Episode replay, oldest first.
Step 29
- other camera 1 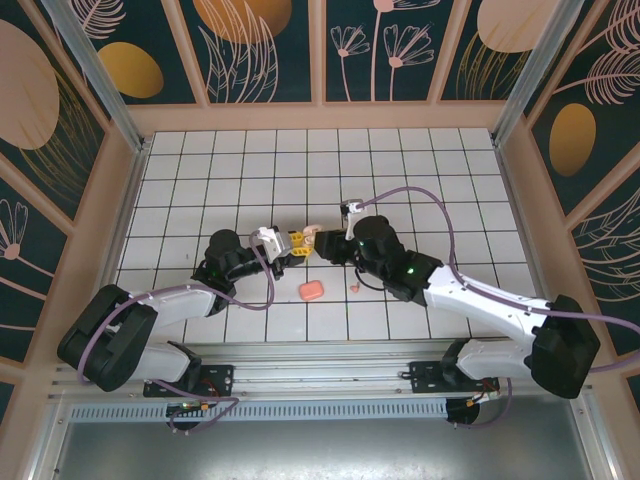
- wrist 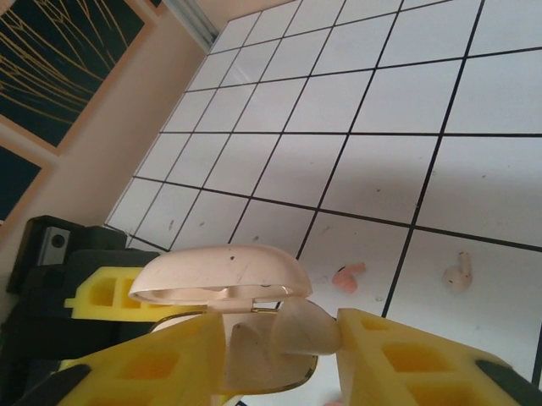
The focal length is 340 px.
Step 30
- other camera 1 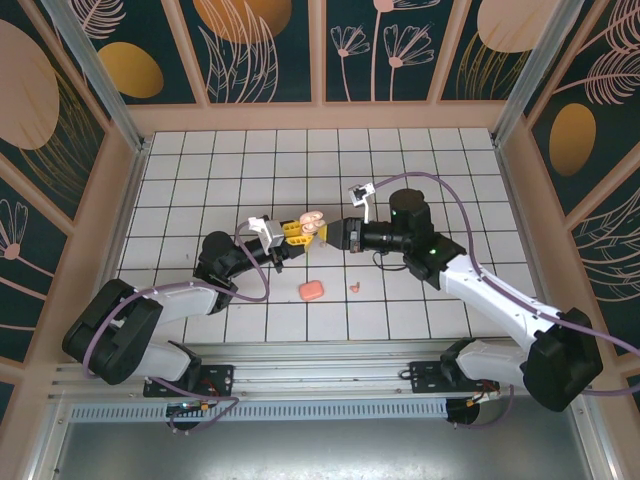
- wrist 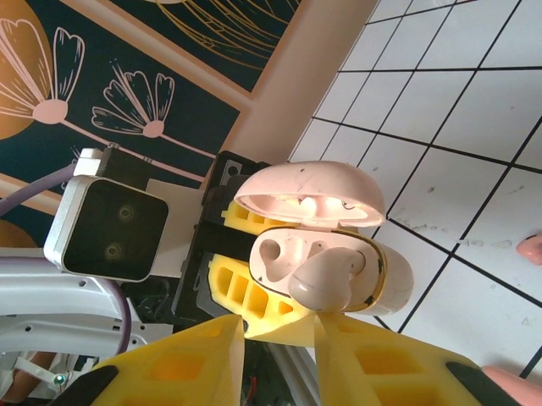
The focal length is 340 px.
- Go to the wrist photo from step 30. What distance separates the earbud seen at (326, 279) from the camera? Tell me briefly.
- Roughly 3.4 inches from the viewpoint.
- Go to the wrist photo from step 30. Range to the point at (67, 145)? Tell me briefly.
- 23.7 inches, roughly.
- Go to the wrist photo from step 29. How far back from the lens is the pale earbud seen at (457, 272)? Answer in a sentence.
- That's 10.1 inches.
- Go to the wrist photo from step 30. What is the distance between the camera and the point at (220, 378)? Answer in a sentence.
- Its depth is about 2.4 inches.
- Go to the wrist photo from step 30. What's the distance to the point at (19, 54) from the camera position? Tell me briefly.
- 21.0 inches, roughly.
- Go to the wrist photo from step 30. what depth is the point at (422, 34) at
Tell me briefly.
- 19.3 inches.
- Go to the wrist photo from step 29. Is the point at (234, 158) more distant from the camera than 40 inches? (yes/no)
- no
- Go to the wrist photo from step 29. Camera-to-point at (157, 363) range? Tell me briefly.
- 2.8 inches.
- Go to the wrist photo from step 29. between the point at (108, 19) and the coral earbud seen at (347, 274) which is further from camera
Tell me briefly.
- The point at (108, 19), by depth.
